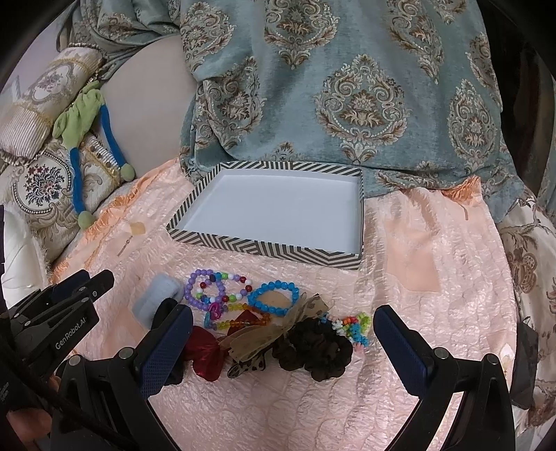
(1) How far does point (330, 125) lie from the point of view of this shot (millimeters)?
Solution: roughly 406 mm
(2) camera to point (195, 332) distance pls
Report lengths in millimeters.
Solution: roughly 230 mm
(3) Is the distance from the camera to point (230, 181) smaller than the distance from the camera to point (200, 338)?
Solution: no
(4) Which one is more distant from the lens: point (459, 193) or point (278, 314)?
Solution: point (459, 193)
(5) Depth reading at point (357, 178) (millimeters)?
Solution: roughly 411 mm
